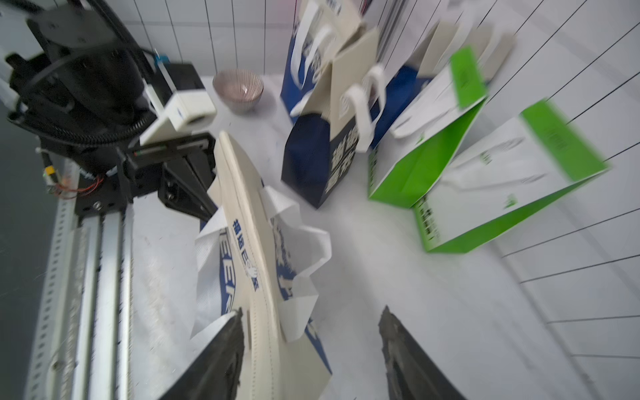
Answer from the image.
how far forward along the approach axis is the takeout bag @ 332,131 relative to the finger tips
It's 25.5 cm.
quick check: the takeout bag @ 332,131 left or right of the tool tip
I'd say right.
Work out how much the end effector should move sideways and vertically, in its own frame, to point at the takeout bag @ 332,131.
It's 2.6 cm right and 2.9 cm up.
